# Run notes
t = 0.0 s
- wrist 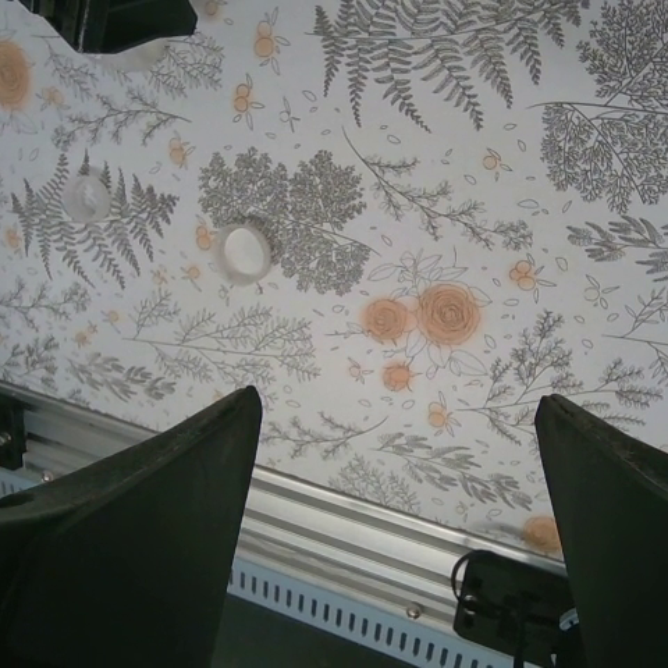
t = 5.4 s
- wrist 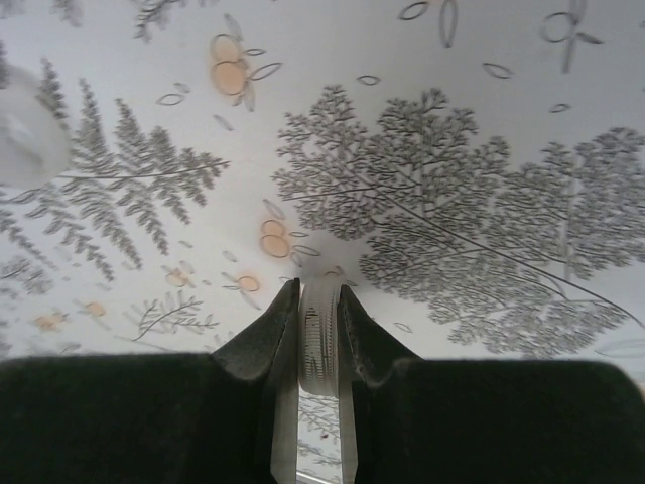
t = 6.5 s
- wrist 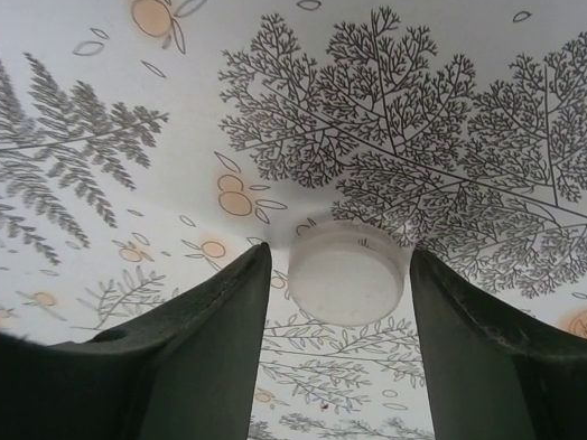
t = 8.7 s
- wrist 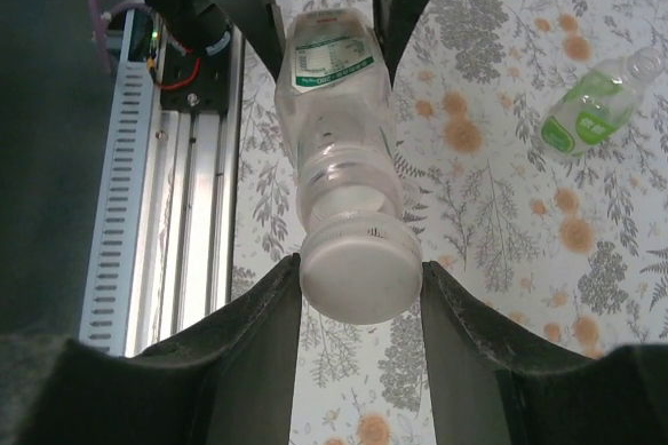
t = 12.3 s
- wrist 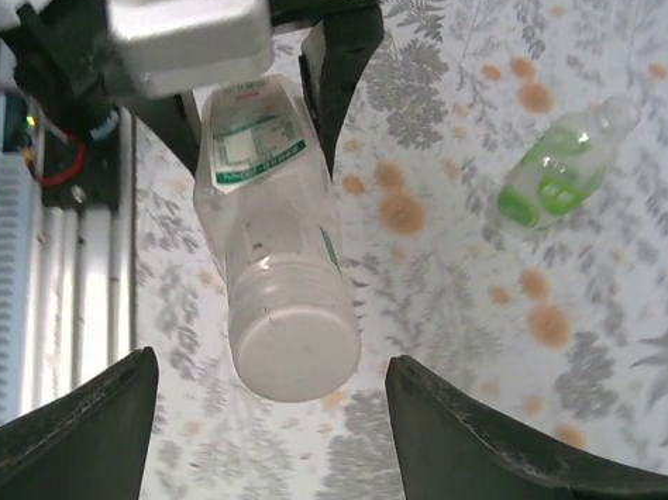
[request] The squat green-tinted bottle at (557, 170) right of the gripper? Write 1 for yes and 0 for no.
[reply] 1
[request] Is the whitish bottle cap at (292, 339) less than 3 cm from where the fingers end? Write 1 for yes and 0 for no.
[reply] 1
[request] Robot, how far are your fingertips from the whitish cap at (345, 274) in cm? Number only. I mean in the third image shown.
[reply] 1.6
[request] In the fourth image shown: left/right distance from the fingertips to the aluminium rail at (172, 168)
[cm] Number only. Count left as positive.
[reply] 20.4
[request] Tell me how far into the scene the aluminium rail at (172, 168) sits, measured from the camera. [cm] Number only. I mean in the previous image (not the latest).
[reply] 46.6
